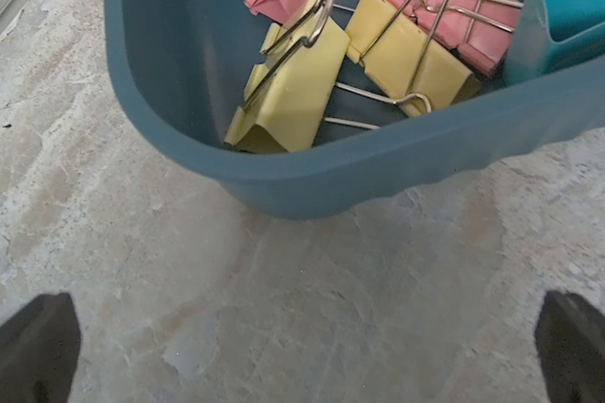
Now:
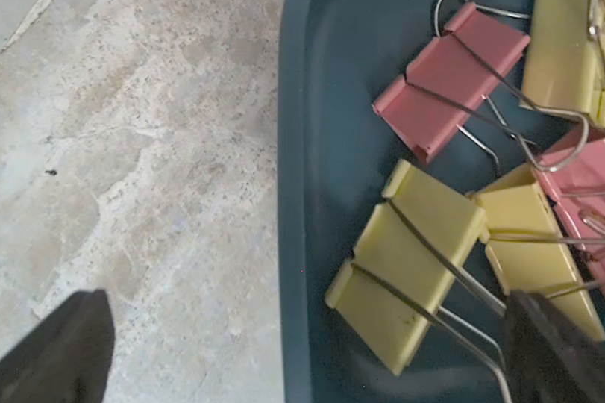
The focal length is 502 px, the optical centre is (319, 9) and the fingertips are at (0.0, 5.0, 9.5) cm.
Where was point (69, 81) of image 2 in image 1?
[25, 66]
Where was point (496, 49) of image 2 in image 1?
out of view
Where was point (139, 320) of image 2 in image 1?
[71, 217]
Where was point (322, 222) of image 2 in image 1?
[218, 90]
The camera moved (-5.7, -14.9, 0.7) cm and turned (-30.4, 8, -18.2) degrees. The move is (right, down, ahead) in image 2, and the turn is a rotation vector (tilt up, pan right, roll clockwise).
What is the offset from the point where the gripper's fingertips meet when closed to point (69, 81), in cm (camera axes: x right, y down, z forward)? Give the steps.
In image 1: (25, 66)
Lens distortion: small
With the camera's turn undone = (25, 66) rotated by (30.4, -8, 18.2) degrees = (-90, -361)
Shift in y = -361 − 81 = -442 px
Pixels from centre = -361 − 9 = -370 px
Depth = (focal length × move down − pixels from centre × move ahead) ÷ shift = (502 × (-14.9) − (-370) × 0.7) ÷ (-442) = (-7479.8 − (-259)) ÷ (-442) = -7220.8 ÷ (-442) = 16.3 cm
Right of the camera = (x − centre x) × depth ÷ focal length = (69 − 319) × 16.3 ÷ 502 = -8.1 cm
Down from the camera = (y − centre y) × depth ÷ focal length = (81 − 9) × 16.3 ÷ 502 = 2.3 cm
Offset = (right, down, depth) − fingertips = (-8.1, 2.3, 16.3) − (0.0, 5.0, 9.5) = (-8.1, -2.7, 6.8) cm
Between the fingers? no
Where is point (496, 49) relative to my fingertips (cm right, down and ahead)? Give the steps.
In image 1: out of view, so can't triangulate
Estimated depth ≈ 17.6 cm
Right of the camera = (x − centre x) × depth ÷ focal length = (496 − 319) × 17.6 ÷ 502 = 6.2 cm
Down from the camera = (y − centre y) × depth ÷ focal length = (49 − 9) × 17.6 ÷ 502 = 1.4 cm
Offset = (right, down, depth) − fingertips = (6.2, 1.4, 17.6) − (0.0, 5.0, 9.5) = (6.2, -3.6, 8.1) cm
Between the fingers? no
